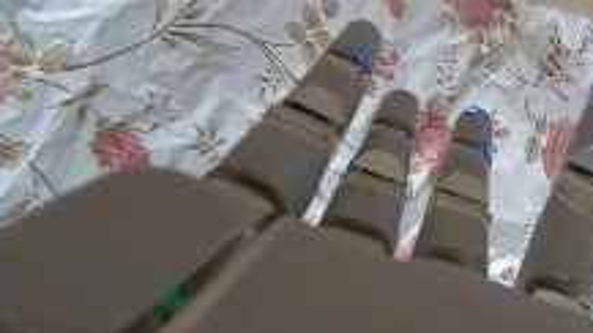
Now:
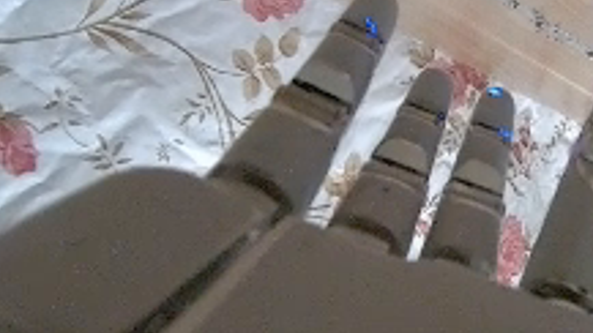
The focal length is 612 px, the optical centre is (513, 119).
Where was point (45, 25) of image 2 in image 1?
[124, 40]
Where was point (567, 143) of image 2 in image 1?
out of view
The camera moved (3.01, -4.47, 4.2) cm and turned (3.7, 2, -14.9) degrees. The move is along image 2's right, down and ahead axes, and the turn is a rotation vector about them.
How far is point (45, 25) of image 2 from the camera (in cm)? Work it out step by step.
In image 1: (124, 40)
Lens distortion: small, but non-square pixels can throw off triangulation
Depth by eye ≈ 43.1 cm
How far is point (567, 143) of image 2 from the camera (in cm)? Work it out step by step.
In image 1: out of view, so can't triangulate
Depth by eye ≈ 82.4 cm
